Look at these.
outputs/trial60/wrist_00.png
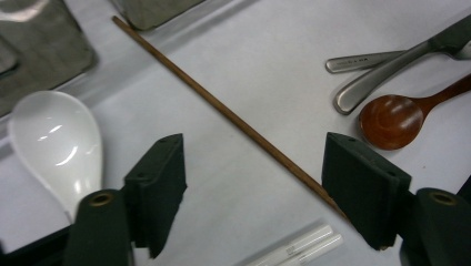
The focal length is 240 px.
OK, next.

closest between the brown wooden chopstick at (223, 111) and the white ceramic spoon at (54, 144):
the white ceramic spoon
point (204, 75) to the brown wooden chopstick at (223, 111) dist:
0.032 m
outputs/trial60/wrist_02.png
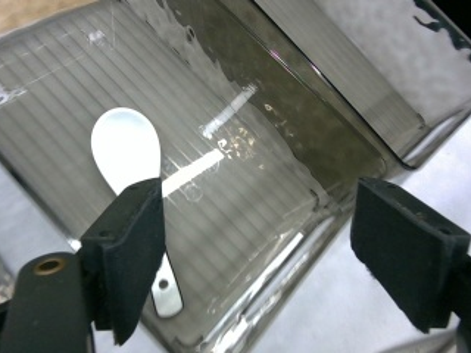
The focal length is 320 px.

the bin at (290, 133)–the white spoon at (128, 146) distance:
0.120 m
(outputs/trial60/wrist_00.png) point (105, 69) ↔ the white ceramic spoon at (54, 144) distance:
0.061 m
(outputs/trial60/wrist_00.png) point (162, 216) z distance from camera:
0.073 m
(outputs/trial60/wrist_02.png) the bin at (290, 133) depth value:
0.247 m
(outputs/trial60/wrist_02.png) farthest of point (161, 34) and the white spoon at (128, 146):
point (161, 34)
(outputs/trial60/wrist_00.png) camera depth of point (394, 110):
0.176 m
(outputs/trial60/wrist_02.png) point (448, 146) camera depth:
0.319 m
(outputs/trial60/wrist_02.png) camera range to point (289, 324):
0.219 m
